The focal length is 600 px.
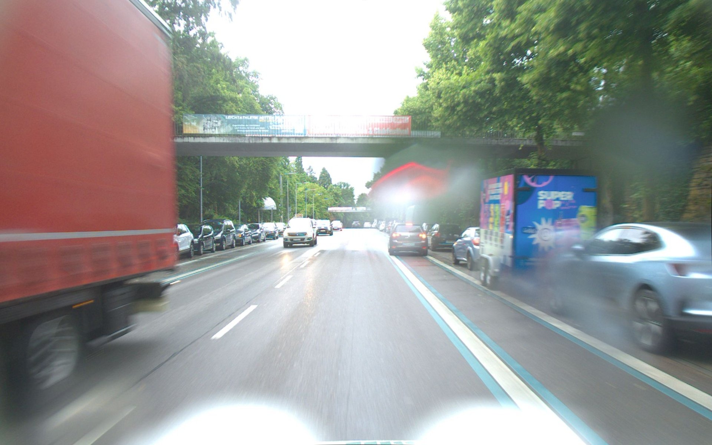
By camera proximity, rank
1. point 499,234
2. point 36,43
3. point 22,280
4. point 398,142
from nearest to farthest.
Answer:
point 22,280 → point 36,43 → point 499,234 → point 398,142

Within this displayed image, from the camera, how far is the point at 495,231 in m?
14.5

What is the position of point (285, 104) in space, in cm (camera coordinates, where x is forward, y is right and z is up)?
(5085, -649, 923)

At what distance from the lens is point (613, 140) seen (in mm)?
28529

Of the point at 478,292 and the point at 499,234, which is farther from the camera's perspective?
the point at 499,234

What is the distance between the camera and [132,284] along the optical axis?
259 inches

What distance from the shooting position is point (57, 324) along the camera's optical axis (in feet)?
16.5

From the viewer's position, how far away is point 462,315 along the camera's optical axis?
9.94 meters

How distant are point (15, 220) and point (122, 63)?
106 inches

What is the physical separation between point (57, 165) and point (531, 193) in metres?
9.81

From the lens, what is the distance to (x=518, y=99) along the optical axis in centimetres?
2318

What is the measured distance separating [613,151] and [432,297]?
20.0 m

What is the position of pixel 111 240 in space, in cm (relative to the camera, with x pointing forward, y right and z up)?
(595, -249, -21)

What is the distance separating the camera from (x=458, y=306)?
11.1m

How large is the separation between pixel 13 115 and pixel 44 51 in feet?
2.73

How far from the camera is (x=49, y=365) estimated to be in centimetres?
488

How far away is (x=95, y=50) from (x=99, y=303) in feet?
7.63

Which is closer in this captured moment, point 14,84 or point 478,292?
point 14,84

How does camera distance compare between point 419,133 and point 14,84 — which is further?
point 419,133

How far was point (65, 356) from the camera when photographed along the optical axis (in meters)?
5.10

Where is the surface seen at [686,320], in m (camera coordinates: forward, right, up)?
(6.71, 3.63, -1.08)

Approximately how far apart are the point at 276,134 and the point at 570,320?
21.5 meters

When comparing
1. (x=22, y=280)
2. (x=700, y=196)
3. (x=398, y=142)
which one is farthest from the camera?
(x=398, y=142)
